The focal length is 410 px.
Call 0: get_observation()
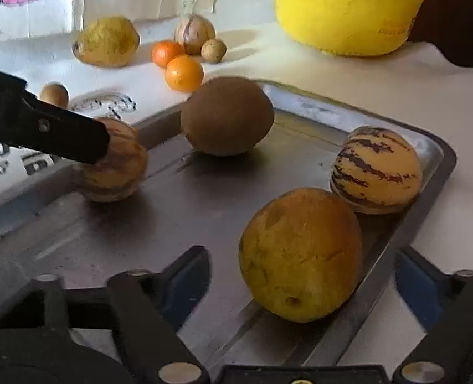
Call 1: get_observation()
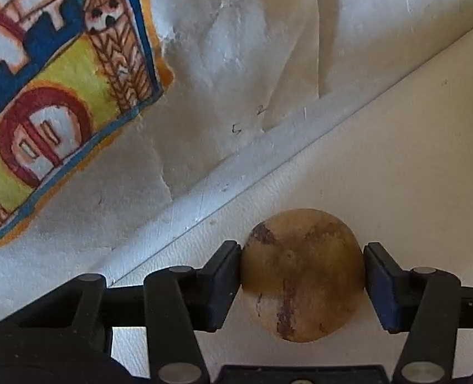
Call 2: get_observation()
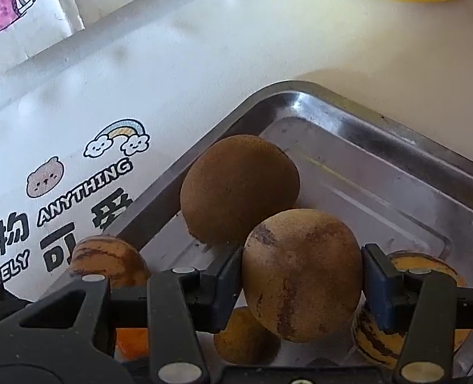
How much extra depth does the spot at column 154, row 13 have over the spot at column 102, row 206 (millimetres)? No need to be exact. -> 105
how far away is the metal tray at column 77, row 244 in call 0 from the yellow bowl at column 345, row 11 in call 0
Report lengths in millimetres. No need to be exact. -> 348
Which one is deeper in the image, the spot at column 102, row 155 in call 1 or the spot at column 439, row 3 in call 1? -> spot at column 439, row 3 in call 1
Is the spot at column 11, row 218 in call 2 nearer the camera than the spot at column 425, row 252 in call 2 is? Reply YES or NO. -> NO
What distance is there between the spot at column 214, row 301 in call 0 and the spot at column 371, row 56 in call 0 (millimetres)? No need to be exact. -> 390
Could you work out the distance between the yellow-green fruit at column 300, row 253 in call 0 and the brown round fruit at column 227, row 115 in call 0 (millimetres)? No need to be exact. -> 139
